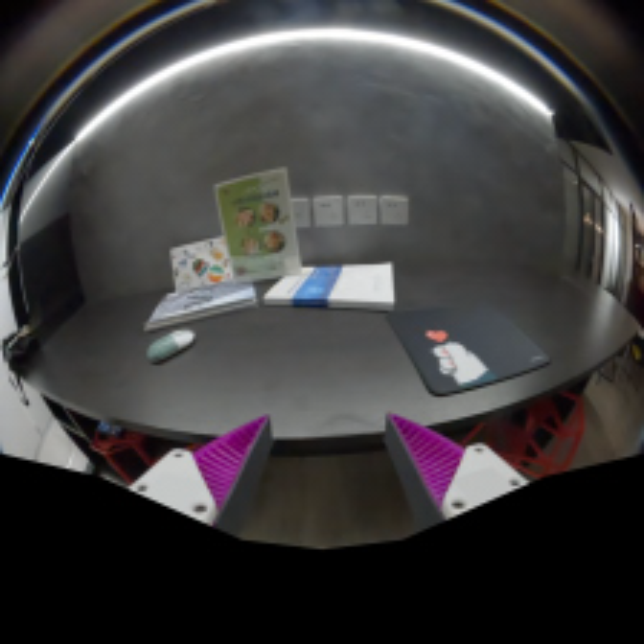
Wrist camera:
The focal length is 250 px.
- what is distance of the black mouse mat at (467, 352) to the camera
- 0.380 m
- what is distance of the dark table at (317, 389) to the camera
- 0.337 m
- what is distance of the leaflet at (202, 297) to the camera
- 0.646 m
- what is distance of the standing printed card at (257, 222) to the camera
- 0.648 m
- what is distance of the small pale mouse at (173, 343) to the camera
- 0.422 m
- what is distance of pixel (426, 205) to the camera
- 0.701 m
